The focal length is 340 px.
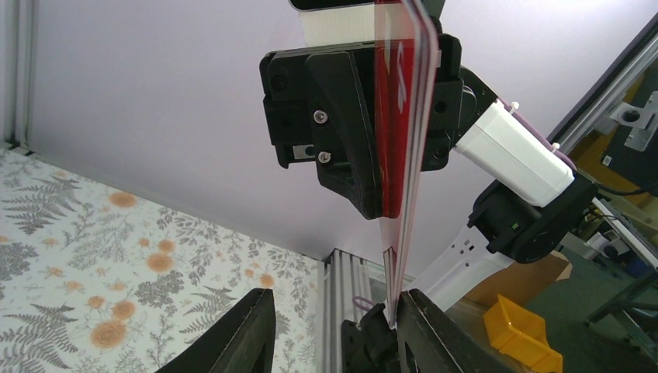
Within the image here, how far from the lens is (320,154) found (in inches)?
6.59

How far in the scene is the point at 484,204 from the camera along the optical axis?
440mm

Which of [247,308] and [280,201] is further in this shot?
[280,201]

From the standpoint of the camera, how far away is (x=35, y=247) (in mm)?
511

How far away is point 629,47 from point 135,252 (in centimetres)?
97.3

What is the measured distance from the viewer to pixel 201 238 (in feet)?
2.23

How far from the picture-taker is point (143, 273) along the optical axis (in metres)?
0.56

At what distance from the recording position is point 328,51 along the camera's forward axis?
15.0cm

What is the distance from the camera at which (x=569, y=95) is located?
26.13 inches

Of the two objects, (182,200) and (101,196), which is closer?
(101,196)

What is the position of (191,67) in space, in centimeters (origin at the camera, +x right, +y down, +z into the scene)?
(-26.4, -22.4, 63.2)

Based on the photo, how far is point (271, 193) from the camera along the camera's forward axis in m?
0.77

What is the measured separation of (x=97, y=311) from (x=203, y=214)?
1.003 feet

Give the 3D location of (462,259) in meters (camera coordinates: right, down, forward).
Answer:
(0.175, 0.097, 0.442)

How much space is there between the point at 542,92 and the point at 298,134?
665 millimetres

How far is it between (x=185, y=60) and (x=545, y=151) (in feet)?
1.97

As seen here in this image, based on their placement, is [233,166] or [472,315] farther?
[472,315]
